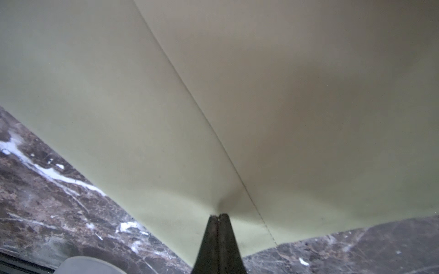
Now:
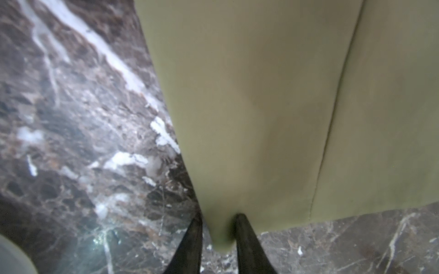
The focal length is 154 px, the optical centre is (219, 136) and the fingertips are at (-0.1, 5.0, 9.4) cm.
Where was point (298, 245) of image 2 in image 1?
[296, 258]
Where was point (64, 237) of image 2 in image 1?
[130, 262]
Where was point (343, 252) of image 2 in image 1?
[378, 260]
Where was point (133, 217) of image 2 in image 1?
[150, 251]
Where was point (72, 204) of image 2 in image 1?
[122, 248]
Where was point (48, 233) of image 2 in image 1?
[123, 261]
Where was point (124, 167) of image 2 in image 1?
[128, 229]
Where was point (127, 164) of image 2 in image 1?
[128, 227]
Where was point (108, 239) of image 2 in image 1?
[147, 262]
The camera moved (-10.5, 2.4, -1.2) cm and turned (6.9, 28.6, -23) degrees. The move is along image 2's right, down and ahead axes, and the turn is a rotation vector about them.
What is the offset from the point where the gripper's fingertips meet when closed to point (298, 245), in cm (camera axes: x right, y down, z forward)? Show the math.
Match in image 1: (296, 258)
Lens distortion: small
Corrected for the turn = (296, 258) rotated by (-6.9, -28.6, 23) degrees = (159, 292)
Parallax in x = 159 - 298 = -139 px
Pixels from centre = 159 - 219 = -60 px
Depth = (focal length · move right - pixels from centre · move ahead) / parallax = (154 · (-10.5) - (-60) · (-1.2)) / (-139) = (-1617 - 72) / (-139) = -1689 / (-139) = 12.2 cm
Right of the camera ≈ 6.2 cm
Down from the camera ≈ 8.2 cm
From the fingertips = (right, down, depth) - fingertips = (6.2, 8.2, 12.2) - (-0.1, 5.0, 9.4) = (6.3, 3.2, 2.8) cm
Would closing now pinch that exact spot? no
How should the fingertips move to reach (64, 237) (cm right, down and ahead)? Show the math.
Match in image 1: (130, 262)
Lens distortion: small
Corrected for the turn = (130, 262) rotated by (-6.9, -28.6, 23) degrees = (-206, 319)
Parallax in x = -206 - 64 = -270 px
Pixels from centre = -206 - 219 = -425 px
Depth = (focal length · move right - pixels from centre · move ahead) / parallax = (154 · (-10.5) - (-425) · (-1.2)) / (-270) = (-1617 - 510) / (-270) = -2127 / (-270) = 7.9 cm
Right of the camera ≈ -8.0 cm
Down from the camera ≈ 4.9 cm
From the fingertips = (right, down, depth) - fingertips = (-8.0, 4.9, 7.9) - (-0.1, 5.0, 9.4) = (-7.9, -0.1, -1.5) cm
Would closing now pinch that exact spot? no
